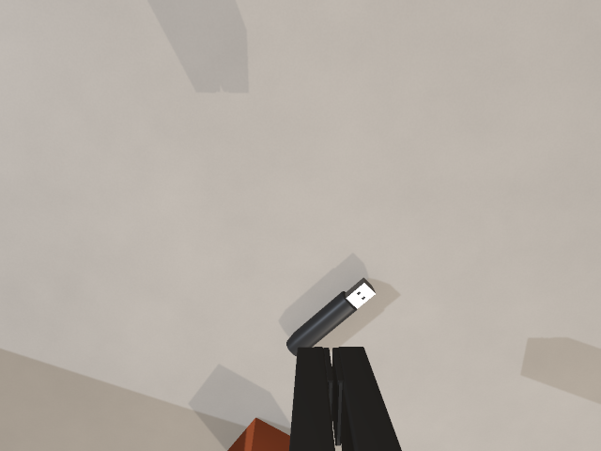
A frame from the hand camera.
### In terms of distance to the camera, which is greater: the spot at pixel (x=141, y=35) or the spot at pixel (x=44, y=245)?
the spot at pixel (x=44, y=245)

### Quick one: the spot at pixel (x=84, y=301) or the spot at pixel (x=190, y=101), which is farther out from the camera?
the spot at pixel (x=84, y=301)

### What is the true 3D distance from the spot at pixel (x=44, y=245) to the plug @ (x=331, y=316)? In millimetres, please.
140 mm

